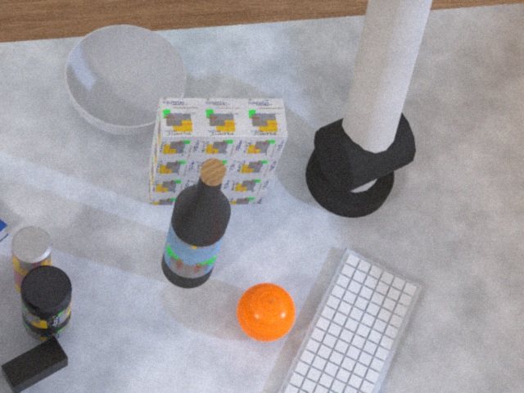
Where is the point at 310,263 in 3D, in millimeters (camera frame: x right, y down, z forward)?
(73, 100, 1655)

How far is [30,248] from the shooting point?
144.6 centimetres

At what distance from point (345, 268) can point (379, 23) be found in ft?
1.36

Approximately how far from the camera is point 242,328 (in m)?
1.55

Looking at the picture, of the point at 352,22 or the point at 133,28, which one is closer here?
the point at 133,28

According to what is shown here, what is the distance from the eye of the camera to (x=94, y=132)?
1692 mm

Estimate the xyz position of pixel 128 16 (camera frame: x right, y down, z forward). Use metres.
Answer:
(-0.315, -0.423, 2.595)

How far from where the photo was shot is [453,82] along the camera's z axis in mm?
1850

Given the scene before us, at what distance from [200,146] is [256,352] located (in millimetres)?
311

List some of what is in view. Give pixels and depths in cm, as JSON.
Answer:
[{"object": "can", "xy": [29, 251], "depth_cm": 144.4}, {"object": "bottle", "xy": [196, 228], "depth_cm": 143.2}]

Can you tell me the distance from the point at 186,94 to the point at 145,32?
0.12 meters

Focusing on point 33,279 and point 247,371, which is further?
point 247,371

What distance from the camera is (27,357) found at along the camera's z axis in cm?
148.0

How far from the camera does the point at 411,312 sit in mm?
1631

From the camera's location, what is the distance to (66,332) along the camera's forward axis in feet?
5.06

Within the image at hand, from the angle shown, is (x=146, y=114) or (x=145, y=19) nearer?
(x=146, y=114)

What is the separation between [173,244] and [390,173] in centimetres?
39.5

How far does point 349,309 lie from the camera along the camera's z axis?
1.61 metres
